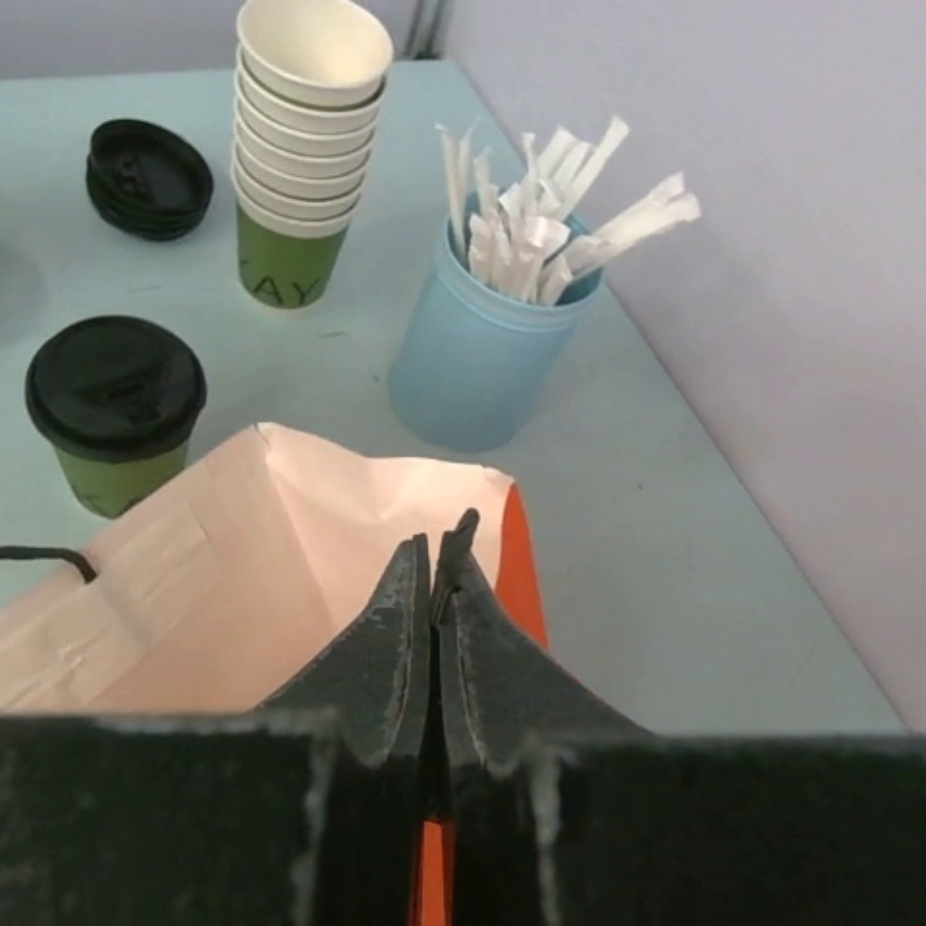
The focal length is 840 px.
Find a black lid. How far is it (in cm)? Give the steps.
Pixel: (114, 375)
Endpoints: (27, 389), (205, 389)
Size in pixels = 205 - 27 = 178 px
True size ≈ 8.6 cm
Distance = focal length * true size / size in pixels = 840 * 8.6 / 178 = 40.6 cm
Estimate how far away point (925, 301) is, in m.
0.510
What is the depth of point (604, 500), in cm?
62.5
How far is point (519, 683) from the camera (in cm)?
8.4
